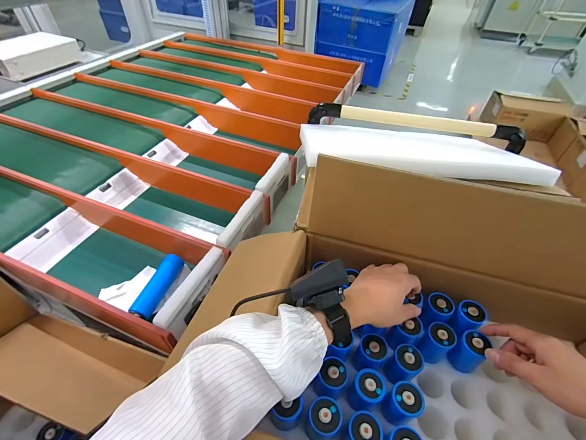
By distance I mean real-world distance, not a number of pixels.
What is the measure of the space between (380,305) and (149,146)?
85.4 centimetres

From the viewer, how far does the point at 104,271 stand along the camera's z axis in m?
0.67

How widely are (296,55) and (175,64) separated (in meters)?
0.61

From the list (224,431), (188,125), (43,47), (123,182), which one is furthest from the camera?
(43,47)

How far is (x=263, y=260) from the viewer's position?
477 mm

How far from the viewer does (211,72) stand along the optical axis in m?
1.32

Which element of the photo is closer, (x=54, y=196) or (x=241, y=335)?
(x=241, y=335)

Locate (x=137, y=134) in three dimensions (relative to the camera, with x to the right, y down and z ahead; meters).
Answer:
(-0.500, -0.275, 0.914)

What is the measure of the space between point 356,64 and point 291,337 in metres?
1.42

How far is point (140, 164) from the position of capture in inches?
32.72

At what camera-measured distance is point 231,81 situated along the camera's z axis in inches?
50.88

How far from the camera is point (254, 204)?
2.086ft

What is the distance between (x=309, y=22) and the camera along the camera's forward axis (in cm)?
141.3

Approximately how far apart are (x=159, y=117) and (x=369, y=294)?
38.18 inches

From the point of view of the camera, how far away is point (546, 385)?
12.84 inches

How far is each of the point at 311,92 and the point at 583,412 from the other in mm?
1272

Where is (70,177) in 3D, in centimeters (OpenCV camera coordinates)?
(-59.6, -11.4, 76.2)

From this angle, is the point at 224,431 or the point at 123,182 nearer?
the point at 224,431

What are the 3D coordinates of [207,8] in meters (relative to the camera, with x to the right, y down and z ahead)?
(-0.467, -1.150, 1.547)

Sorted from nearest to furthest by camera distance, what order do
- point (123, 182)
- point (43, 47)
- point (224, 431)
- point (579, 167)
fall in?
point (224, 431) → point (123, 182) → point (43, 47) → point (579, 167)

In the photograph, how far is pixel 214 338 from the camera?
30.6 centimetres

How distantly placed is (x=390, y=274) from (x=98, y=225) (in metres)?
0.71

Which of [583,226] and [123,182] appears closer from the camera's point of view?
[583,226]
